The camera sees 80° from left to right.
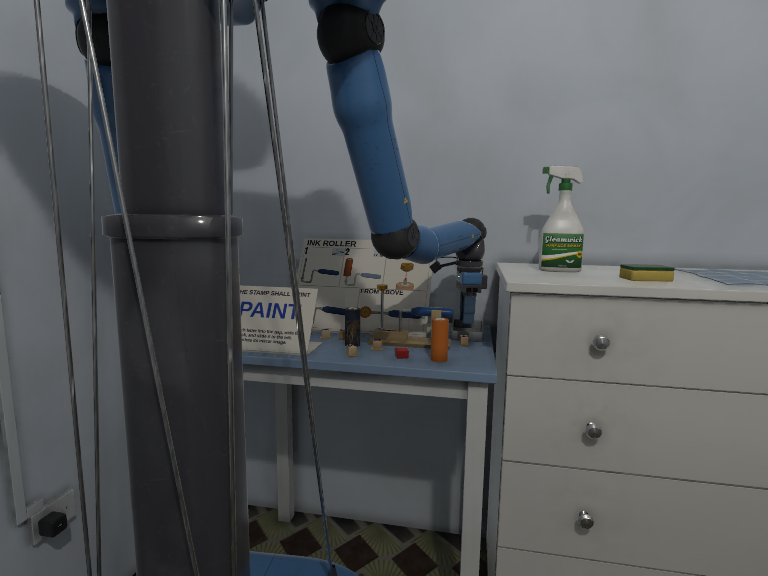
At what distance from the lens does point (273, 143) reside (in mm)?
640

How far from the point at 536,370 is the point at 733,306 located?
15.94 inches

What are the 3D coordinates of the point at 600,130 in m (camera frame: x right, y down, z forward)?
(0.624, -0.454, 1.316)

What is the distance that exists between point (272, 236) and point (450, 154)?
64.8 cm

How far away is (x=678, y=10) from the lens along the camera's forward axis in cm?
123.6

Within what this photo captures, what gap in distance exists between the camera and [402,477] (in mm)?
1596

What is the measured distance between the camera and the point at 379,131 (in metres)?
0.794

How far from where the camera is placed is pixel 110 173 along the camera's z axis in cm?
87.7

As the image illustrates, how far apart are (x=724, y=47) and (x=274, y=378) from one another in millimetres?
1476

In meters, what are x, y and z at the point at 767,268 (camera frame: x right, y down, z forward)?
(1.080, -0.055, 1.286)

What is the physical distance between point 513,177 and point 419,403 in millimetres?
791

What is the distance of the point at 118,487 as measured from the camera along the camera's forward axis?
4.326 ft

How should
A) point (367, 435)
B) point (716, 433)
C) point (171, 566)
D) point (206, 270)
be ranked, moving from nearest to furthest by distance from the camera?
point (206, 270)
point (171, 566)
point (716, 433)
point (367, 435)

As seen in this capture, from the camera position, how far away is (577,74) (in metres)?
1.306

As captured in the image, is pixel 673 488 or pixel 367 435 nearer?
pixel 673 488

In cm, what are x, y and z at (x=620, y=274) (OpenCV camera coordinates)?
(55.6, -3.2, 107.4)

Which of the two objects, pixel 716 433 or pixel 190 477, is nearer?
pixel 190 477

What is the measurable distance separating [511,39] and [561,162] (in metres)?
0.384

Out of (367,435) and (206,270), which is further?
(367,435)

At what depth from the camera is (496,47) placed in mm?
1336

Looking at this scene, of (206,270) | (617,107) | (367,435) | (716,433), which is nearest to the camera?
(206,270)

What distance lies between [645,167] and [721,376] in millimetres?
643

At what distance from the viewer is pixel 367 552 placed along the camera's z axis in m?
1.495
